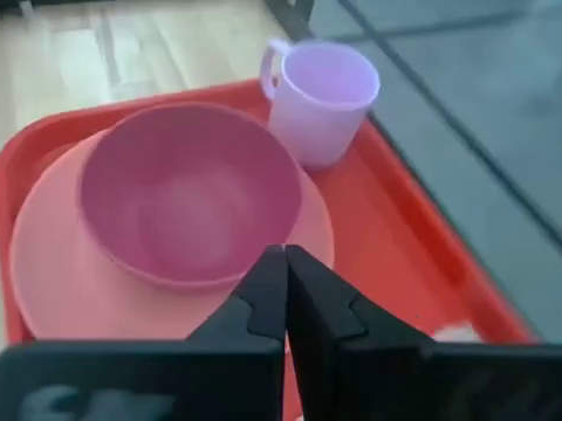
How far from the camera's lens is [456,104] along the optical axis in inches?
75.88

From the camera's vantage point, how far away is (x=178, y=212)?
0.30 meters

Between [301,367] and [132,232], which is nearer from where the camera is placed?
[301,367]

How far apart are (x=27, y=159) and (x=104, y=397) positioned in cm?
34.9

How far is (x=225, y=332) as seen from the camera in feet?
0.20

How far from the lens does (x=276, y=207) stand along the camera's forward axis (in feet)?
0.92

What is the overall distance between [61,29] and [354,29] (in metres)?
2.02

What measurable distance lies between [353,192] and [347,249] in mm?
66

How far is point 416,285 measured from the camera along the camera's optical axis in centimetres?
34.0

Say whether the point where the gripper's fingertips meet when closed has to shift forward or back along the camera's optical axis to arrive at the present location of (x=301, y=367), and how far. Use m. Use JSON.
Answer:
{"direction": "back", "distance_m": 0.026}

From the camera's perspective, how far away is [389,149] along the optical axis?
38.8cm

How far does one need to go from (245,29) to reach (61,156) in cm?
29.8

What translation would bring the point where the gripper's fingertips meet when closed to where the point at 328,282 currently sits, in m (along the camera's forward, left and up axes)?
(-0.026, -0.010, 0.003)

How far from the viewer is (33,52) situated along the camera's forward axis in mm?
400

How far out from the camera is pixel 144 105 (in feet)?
1.20

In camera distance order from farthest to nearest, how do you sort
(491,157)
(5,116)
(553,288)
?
(491,157) > (553,288) > (5,116)

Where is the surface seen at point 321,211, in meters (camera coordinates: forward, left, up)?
(0.337, -0.034, 0.000)

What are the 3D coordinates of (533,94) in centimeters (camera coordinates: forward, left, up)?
(212.2, -133.1, 61.8)

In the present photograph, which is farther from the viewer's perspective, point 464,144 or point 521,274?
point 464,144

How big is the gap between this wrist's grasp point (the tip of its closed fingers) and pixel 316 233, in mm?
217

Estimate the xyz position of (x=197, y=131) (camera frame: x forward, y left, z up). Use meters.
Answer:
(0.293, 0.066, 0.062)

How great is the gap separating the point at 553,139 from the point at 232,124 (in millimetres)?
2116

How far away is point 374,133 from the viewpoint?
0.40 m

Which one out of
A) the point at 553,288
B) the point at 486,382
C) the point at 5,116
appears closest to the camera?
the point at 486,382

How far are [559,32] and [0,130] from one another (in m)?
3.22

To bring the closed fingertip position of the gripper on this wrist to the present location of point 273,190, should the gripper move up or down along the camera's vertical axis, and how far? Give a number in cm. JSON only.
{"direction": "up", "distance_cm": 3.4}

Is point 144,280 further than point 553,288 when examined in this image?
No
